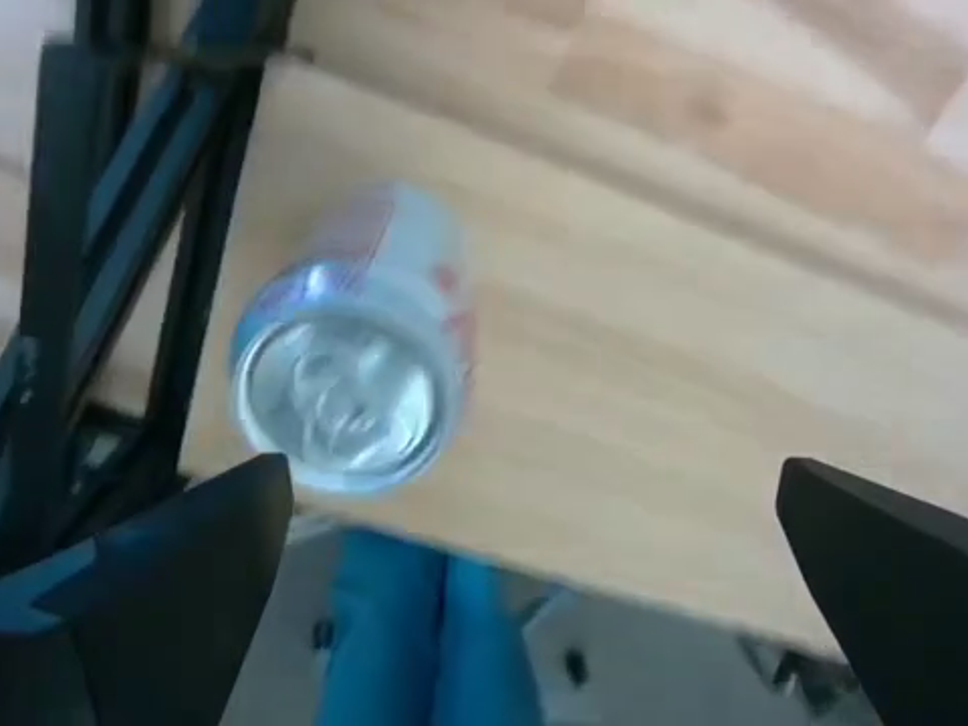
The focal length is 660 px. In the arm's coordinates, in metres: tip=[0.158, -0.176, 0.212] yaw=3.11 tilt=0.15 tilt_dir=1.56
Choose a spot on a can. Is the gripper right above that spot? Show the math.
Can: pixel (355, 347)
Where the gripper would land: (503, 209)
Gap right in the image: about -0.040 m
Gap up in the image: about -0.002 m
Image right, in the arm's axes = (cos(yaw), sin(yaw)) = (cos(3.11), sin(3.11)) = (-1.000, 0.032)
Image up, in the arm's axes = (-sin(yaw), cos(yaw)) = (-0.032, -1.000)
Move = gap right * image right + gap up * image up = -0.040 * (-1.000, 0.032) + (-0.002) * (-0.032, -1.000) = (0.040, 0.001) m
Goal = tip + move = (0.158, -0.176) + (0.040, 0.001) = (0.198, -0.175) m
Length of the move = sqrt(0.040^2 + 0.001^2) = 0.040 m
Lined up (within 0.02 m)? 0.040 >= 0.02, so no
